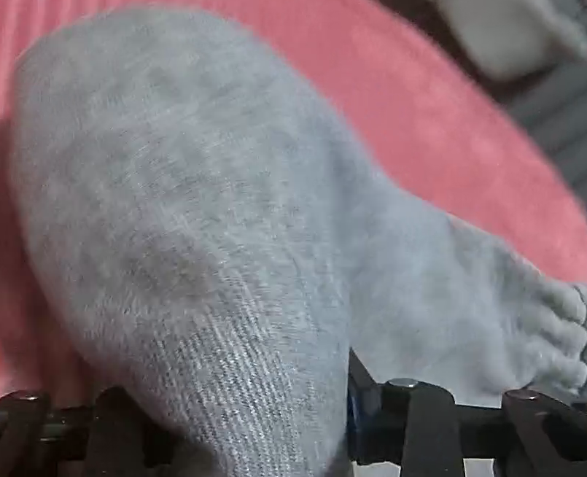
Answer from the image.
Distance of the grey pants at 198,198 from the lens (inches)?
4.4 inches
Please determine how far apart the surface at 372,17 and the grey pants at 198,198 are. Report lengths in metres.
0.429 metres
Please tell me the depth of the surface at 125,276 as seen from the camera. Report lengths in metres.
0.102 metres
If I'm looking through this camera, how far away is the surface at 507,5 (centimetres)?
133.7 centimetres
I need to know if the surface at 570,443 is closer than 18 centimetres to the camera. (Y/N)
Y
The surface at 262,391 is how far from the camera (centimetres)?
8.9 centimetres
